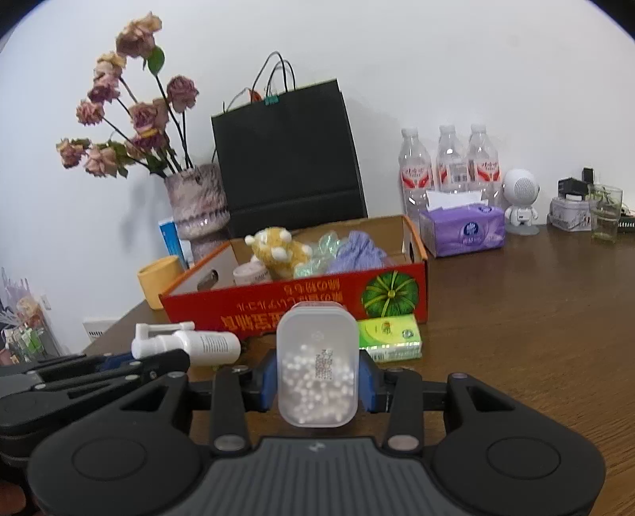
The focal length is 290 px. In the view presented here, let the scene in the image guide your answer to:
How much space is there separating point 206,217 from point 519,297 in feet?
1.864

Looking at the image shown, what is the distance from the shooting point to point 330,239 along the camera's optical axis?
46.7 centimetres

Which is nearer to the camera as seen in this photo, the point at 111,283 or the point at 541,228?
the point at 541,228

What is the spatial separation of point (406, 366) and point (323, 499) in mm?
225

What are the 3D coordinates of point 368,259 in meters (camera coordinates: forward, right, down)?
(0.403, 0.071, -0.038)

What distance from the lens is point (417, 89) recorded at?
18.83 inches

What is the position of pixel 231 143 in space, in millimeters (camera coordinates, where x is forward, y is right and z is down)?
(490, -159, -267)

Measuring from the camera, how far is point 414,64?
45.4 centimetres

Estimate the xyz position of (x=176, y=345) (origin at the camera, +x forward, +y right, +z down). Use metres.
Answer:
(0.191, -0.100, 0.042)

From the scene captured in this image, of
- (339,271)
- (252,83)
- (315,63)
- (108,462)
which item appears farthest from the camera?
(252,83)

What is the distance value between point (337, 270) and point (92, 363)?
0.312 metres

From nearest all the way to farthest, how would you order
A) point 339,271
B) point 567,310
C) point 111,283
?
1. point 567,310
2. point 339,271
3. point 111,283

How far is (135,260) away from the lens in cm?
80.4

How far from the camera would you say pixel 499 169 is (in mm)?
508

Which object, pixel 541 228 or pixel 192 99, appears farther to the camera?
pixel 541 228

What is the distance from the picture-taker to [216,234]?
1.973ft

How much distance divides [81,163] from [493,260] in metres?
1.173

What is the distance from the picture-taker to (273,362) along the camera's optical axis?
0.407ft

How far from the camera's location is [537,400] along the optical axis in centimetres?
16.7

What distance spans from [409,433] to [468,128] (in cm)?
63.4

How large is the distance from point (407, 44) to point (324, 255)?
0.489 meters

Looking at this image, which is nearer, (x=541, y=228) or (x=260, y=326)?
(x=260, y=326)

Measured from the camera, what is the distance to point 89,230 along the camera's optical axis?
2.623 ft
